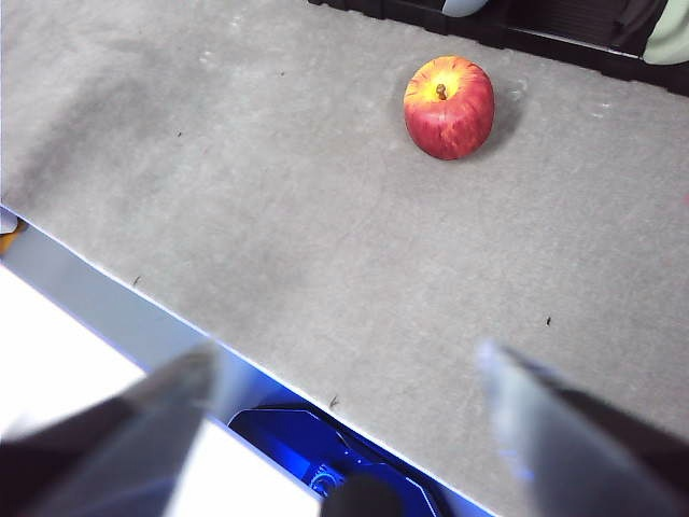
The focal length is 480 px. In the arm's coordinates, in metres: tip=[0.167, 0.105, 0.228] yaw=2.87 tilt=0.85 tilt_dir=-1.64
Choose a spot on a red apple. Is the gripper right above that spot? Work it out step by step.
Red apple: pixel (449, 108)
Going straight down, the gripper lands at: (422, 438)
Gap right in the image ≈ 0.038 m
Gap up in the image ≈ 0.218 m
Image right, in the arm's axes = (cos(yaw), sin(yaw)) = (cos(2.87), sin(2.87)) = (-0.963, 0.268)
Image up, in the arm's axes = (-sin(yaw), cos(yaw)) = (-0.268, -0.963)
Move = gap right · image right + gap up · image up = 0.038 · (-0.963, 0.268) + 0.218 · (-0.268, -0.963) = (-0.095, -0.200) m
Goal = tip + move = (0.167, 0.105) + (-0.095, -0.200) = (0.072, -0.095) m
Distance to move = √((-0.095)² + (-0.200)²) = 0.221 m
Lined up (within 0.02 m)? 0.221 ≥ 0.02, so no
